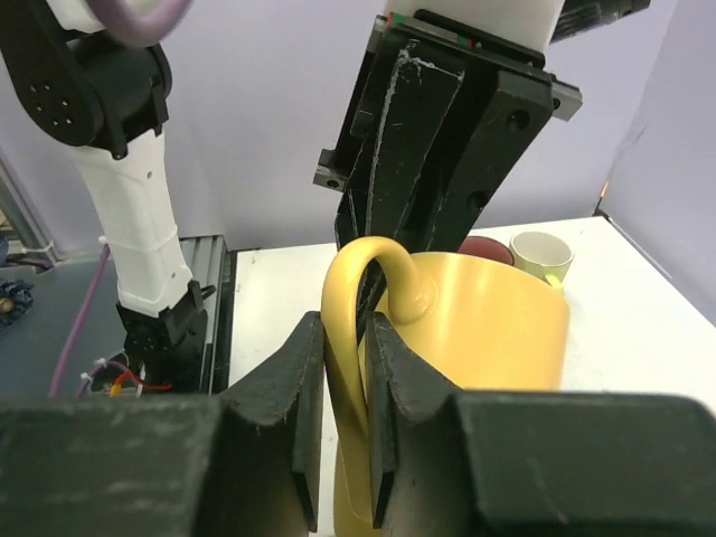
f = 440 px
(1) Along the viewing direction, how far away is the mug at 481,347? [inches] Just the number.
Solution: 5.6
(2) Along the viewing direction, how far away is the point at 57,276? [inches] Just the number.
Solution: 28.3
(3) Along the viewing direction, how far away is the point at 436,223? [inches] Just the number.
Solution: 6.6
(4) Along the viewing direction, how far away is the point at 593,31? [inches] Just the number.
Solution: 26.2
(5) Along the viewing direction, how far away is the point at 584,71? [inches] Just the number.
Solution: 27.8
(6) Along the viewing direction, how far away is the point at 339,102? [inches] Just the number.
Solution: 26.8
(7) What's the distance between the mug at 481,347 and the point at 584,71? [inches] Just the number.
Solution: 29.0
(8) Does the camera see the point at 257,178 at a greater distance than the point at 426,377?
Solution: yes
